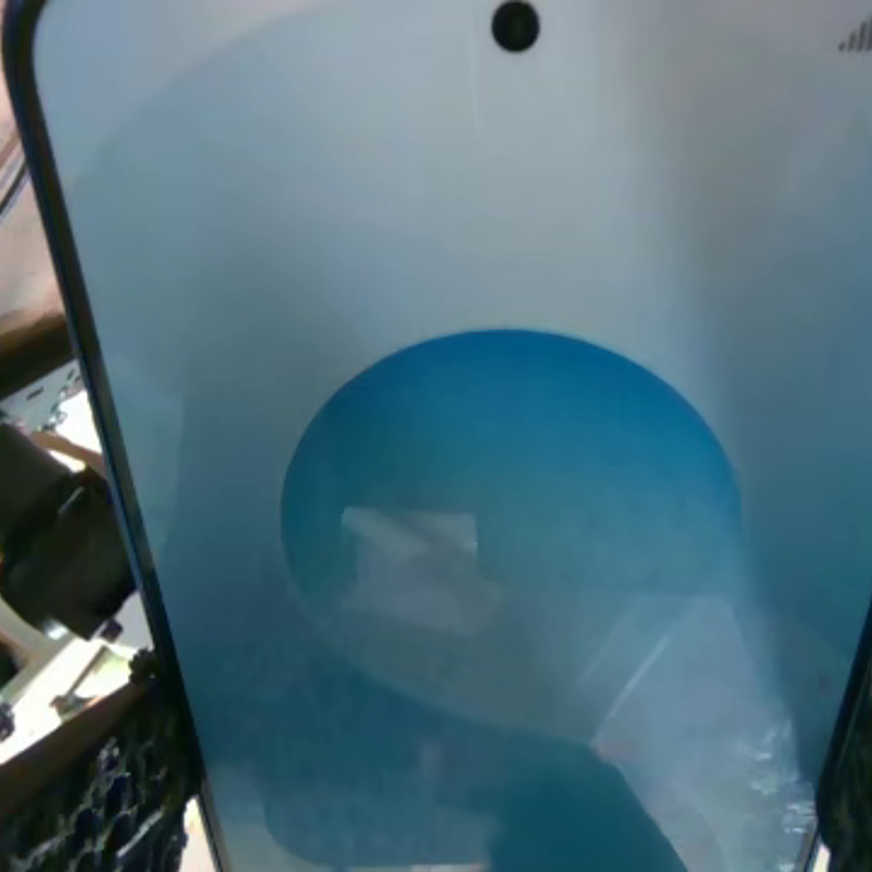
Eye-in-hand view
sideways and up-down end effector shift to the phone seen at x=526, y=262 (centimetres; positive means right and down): +0.2, -5.7
